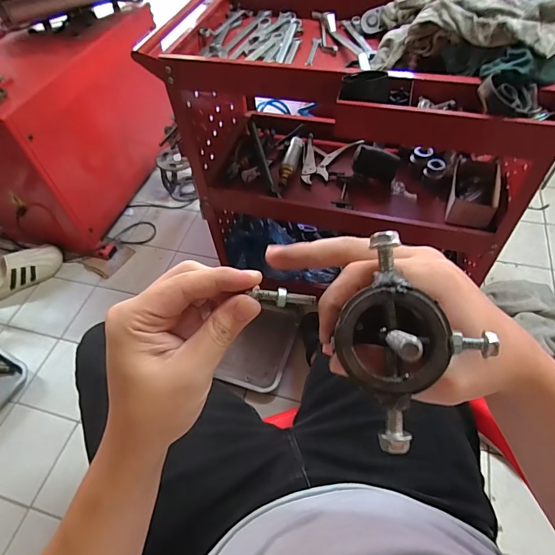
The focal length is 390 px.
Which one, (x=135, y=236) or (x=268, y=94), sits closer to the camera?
(x=268, y=94)

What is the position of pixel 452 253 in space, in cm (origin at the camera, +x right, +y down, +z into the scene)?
(46.1, -6.2, 101.6)

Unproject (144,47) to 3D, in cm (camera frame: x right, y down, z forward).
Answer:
(-22.8, -39.4, 66.1)

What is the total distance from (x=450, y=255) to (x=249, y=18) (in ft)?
2.422

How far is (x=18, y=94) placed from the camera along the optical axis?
991 millimetres

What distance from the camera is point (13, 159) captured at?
4.019ft

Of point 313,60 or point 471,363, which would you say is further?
point 313,60

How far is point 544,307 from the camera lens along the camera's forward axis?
100.6 cm

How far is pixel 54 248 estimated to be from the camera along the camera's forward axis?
1.245m

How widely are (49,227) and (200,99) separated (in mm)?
736

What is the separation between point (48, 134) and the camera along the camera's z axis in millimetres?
1225

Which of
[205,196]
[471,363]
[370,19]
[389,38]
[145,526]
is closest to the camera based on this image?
[471,363]

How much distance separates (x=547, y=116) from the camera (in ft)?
1.692

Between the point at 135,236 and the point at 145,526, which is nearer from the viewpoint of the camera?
the point at 145,526

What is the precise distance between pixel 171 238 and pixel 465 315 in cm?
124.2

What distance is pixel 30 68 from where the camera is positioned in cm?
107.4

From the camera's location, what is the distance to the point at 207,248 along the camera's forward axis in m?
1.273

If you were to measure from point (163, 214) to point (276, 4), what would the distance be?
79.6cm

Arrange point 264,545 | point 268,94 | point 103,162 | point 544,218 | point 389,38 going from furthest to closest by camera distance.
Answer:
point 103,162 → point 544,218 → point 268,94 → point 389,38 → point 264,545

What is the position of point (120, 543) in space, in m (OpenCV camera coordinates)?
(-0.098, 0.166, 0.240)

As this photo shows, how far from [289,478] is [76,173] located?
136.4 centimetres

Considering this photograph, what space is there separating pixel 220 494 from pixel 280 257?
1.082 ft

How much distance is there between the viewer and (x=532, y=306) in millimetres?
1014
